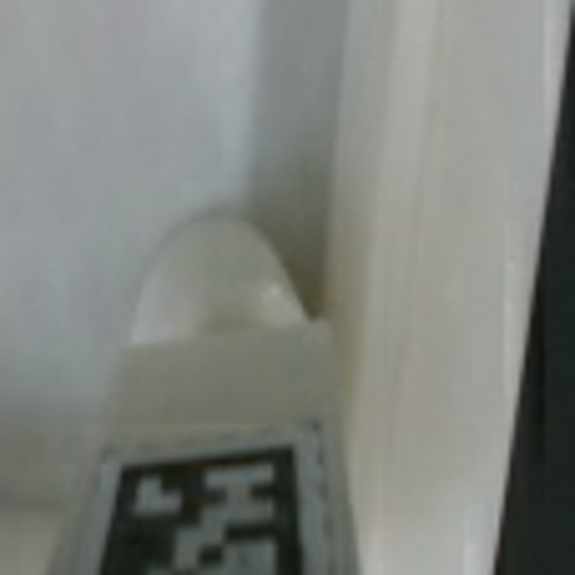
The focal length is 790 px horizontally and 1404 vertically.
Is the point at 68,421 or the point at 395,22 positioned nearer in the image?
the point at 395,22

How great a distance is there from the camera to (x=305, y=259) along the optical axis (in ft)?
0.489

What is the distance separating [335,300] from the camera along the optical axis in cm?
13.9

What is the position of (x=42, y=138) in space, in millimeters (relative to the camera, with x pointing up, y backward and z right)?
(15, -136, -43)

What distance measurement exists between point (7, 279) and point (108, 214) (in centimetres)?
1.9

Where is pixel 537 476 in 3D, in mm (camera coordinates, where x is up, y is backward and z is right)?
(-22, -169, 50)

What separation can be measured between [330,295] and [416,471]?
2.3cm

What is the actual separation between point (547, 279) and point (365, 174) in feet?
0.176

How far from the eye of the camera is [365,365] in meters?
0.128

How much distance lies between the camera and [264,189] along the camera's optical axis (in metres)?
0.146

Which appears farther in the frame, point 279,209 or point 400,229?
point 279,209

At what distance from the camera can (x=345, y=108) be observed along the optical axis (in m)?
0.141

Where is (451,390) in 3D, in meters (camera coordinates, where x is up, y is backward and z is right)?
(-0.009, -0.131, 0.026)

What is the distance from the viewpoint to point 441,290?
0.128m

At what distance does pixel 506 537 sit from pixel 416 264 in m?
0.059

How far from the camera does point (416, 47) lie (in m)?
0.121

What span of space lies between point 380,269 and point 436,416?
0.017 meters

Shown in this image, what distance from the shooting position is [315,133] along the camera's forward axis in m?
0.146

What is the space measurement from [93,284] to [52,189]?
12 mm

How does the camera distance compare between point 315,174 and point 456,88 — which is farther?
point 315,174

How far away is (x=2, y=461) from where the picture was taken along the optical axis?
0.143 m
